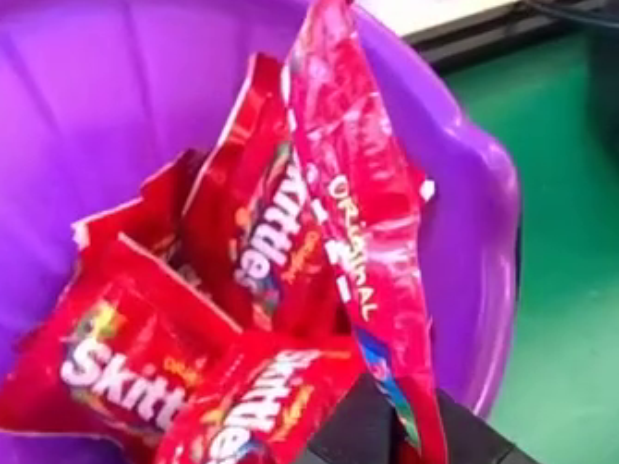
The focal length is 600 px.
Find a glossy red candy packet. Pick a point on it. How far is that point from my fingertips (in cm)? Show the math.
Where the fingertips would meet: pixel (395, 402), depth ≈ 11.0 cm
Glossy red candy packet: pixel (133, 337), depth ≈ 16.8 cm
Forward = object depth − fingertip depth = 16.8 − 11.0 = 5.8 cm
Right of the fingertips ≈ -6.8 cm
Down from the fingertips ≈ -0.8 cm
Distance = √(forward² + right² + down²) = √(5.8² + (-6.8)² + (-0.8)²) = 9.0 cm
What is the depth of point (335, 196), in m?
0.08
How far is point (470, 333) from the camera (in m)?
0.15
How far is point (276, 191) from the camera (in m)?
0.17
